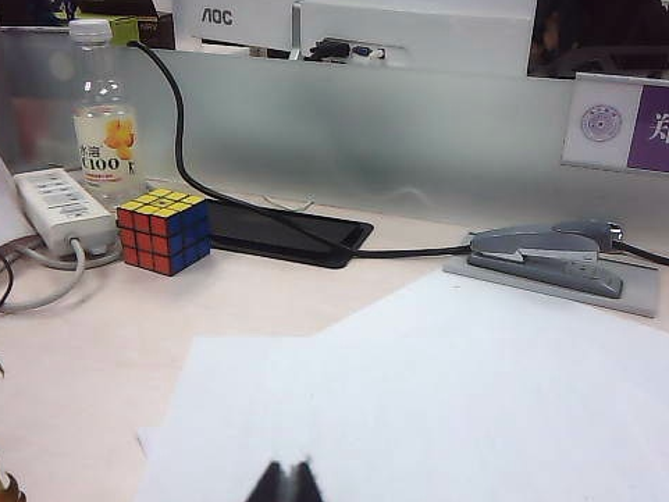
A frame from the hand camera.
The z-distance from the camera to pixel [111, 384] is 44.2 cm.
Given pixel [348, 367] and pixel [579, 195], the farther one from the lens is pixel [579, 195].
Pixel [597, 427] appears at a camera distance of 40.4 cm.
